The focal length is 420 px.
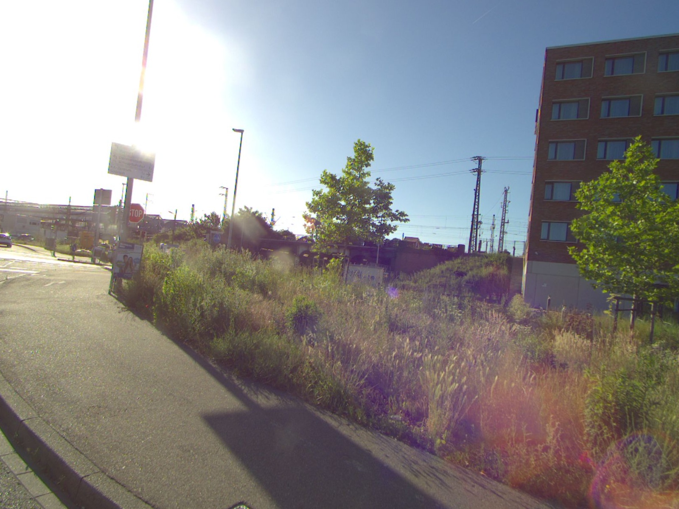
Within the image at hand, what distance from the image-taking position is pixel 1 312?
22.0 ft

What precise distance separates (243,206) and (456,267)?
36.4m

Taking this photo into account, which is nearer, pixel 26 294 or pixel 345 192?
pixel 26 294

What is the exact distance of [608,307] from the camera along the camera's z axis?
3053 cm

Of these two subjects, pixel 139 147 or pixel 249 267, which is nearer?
pixel 139 147

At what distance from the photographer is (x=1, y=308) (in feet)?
23.5

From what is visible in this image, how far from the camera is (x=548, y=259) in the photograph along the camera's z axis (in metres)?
32.3

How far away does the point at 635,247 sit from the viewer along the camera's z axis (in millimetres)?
10919

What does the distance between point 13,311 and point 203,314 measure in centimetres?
340

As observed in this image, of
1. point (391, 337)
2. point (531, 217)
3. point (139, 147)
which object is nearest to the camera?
point (391, 337)

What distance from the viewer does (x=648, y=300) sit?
35.3 ft

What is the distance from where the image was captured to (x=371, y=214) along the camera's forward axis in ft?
56.7

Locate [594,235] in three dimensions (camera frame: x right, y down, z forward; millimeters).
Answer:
(6602, -468, 10982)

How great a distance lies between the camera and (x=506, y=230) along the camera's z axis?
254 ft

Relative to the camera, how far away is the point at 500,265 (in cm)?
4517

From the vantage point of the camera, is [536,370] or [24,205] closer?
[536,370]

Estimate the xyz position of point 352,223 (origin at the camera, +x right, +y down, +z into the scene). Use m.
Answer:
(0.49, -1.15, 16.43)

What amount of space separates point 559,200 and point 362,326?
30.1m

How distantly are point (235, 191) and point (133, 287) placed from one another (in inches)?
671

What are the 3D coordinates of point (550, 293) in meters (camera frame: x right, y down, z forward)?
(16.01, 2.86, 32.08)

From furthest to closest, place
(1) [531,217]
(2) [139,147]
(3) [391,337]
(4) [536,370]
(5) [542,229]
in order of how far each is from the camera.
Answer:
1. (1) [531,217]
2. (5) [542,229]
3. (2) [139,147]
4. (3) [391,337]
5. (4) [536,370]

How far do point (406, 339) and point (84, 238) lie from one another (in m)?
70.2

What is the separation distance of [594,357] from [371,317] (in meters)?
3.89
